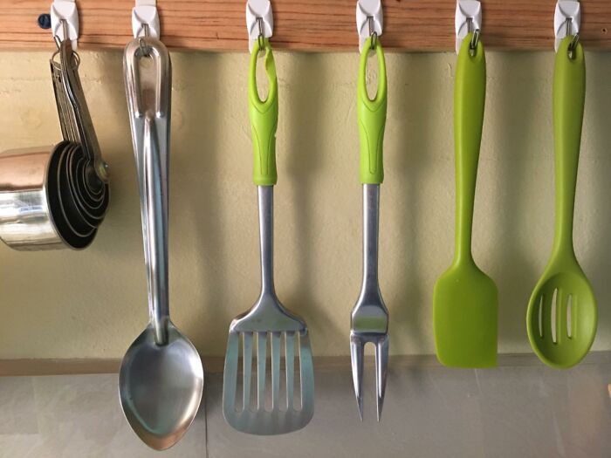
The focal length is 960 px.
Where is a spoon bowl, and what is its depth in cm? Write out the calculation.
Location: (161, 386)
Endpoints: (158, 449), (168, 323)
Span in pixels = sqrt((168 - 158)^2 + (449 - 323)^2) = 126 px
Actual span: about 10.5 cm
Distance = focal length * actual span / span in pixels = 960 * 10.5 / 126 = 80.0 cm
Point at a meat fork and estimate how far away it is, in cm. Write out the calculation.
Location: (371, 181)
Endpoints: (360, 419), (371, 39)
Span in pixels = sqrt((371 - 360)^2 + (419 - 39)^2) = 380 px
Actual span: about 30.8 cm
Distance = focal length * actual span / span in pixels = 960 * 30.8 / 380 = 77.8 cm
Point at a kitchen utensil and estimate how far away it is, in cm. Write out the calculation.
Location: (161, 344)
Endpoints: (147, 37), (161, 448)
Span in pixels = sqrt((161 - 147)^2 + (448 - 37)^2) = 411 px
Actual span: about 33.9 cm
Distance = focal length * actual span / span in pixels = 960 * 33.9 / 411 = 79.2 cm
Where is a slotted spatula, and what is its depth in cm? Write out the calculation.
Location: (268, 304)
Endpoints: (264, 39), (268, 434)
Span in pixels = sqrt((268 - 264)^2 + (434 - 39)^2) = 395 px
Actual span: about 32.9 cm
Distance = focal length * actual span / span in pixels = 960 * 32.9 / 395 = 80.0 cm
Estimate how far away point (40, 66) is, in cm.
78.1
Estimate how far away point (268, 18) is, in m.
0.763
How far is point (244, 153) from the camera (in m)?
0.800
